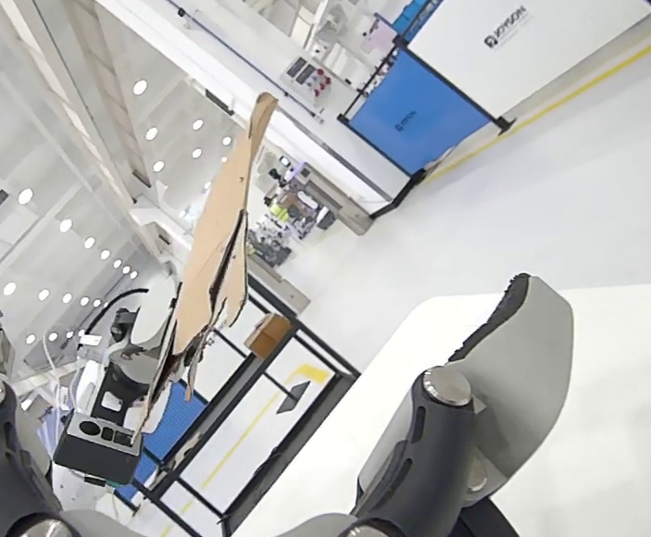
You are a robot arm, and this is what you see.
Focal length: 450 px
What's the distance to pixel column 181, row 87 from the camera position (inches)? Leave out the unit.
205.3
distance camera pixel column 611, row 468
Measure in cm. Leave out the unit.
34.6
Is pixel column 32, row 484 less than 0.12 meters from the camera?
yes
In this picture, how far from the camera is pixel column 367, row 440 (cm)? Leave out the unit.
64.9
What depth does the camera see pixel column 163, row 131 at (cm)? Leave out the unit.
518.8
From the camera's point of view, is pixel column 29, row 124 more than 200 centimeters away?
yes
